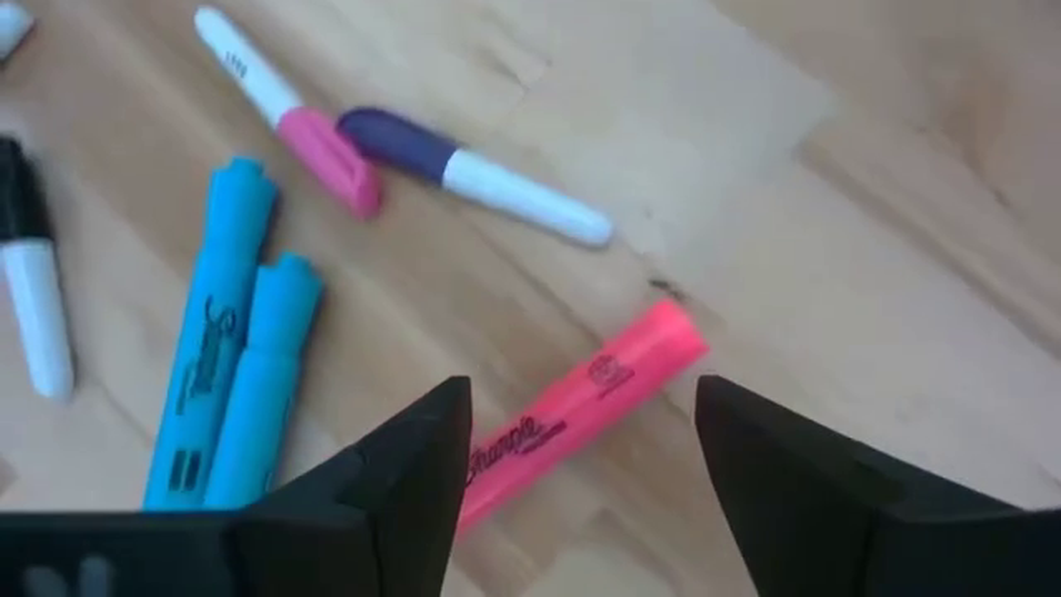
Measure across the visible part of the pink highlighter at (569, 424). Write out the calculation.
Physical size ~ 1.8 cm
Endpoints: (544, 392), (586, 445)
Apparent size = sqrt((586 - 544)**2 + (445 - 392)**2) = 68 px
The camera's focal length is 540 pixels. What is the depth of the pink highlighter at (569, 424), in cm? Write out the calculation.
Depth = focal length * physical size / apparent size = 540 * 1.8 / 68 = 14.3 cm
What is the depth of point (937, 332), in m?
0.147
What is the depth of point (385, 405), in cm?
16.5
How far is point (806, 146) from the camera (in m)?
0.154
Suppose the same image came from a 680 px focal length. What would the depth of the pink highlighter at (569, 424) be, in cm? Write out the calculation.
Depth = focal length * physical size / apparent size = 680 * 1.8 / 68 = 18.0 cm
